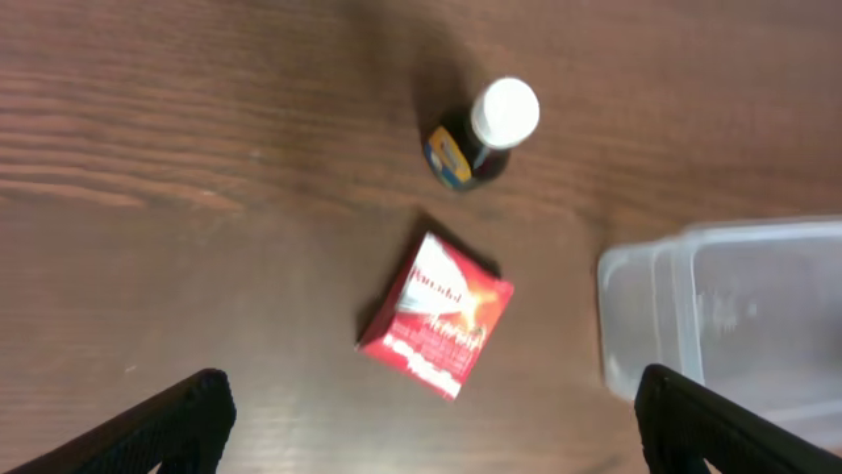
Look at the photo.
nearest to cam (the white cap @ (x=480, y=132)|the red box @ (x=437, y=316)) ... white cap
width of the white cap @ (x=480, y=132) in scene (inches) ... 1.3
